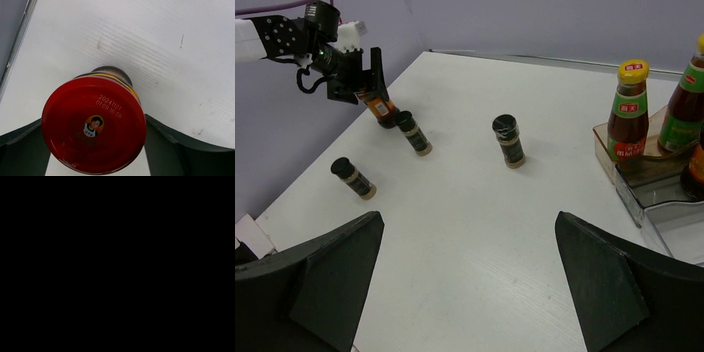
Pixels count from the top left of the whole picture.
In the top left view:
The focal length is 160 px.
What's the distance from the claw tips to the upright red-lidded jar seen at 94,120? 1.9 in
